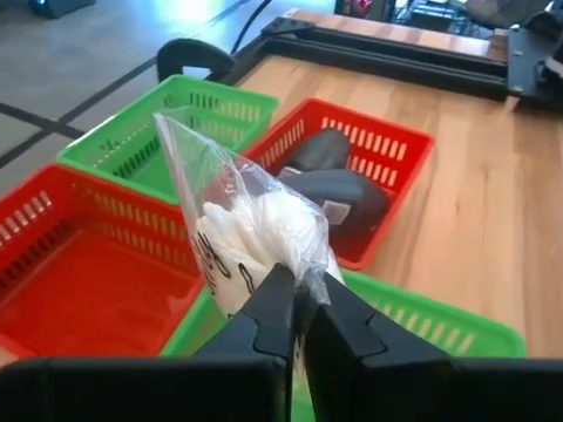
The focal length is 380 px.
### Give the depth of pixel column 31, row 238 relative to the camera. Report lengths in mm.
about 253mm

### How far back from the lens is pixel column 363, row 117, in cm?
about 31.8cm

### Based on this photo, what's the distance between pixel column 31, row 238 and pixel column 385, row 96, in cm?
about 39.1cm

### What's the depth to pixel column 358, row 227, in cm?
about 26.6cm

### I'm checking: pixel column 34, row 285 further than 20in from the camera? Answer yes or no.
no

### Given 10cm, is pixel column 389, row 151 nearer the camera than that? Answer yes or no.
no

